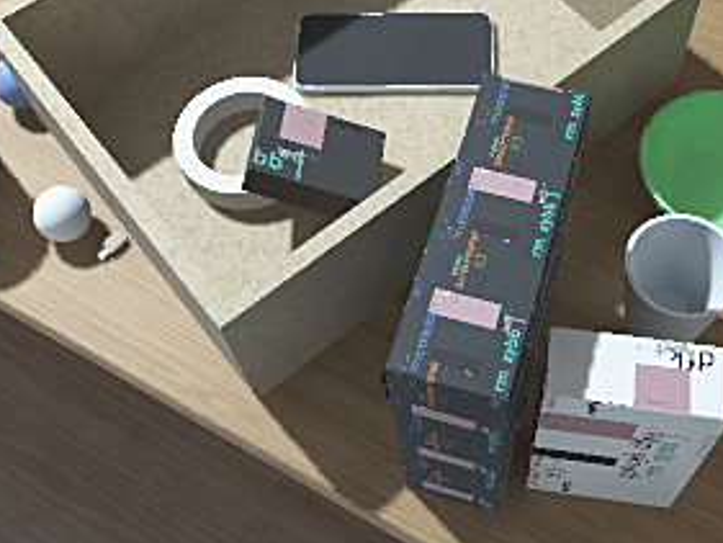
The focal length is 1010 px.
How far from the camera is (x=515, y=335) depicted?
1.524ft

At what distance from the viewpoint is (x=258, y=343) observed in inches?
24.57

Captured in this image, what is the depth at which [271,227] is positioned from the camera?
29.09 inches

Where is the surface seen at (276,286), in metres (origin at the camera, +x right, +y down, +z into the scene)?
(-0.048, 0.008, 0.586)

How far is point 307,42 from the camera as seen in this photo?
0.802 meters

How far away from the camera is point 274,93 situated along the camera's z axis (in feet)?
2.502

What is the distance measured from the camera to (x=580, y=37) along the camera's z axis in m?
0.791

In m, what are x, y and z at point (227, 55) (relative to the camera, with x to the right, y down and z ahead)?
(-0.108, -0.175, 0.814)

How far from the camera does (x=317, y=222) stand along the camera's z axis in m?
0.737

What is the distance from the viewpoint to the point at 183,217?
2.459ft
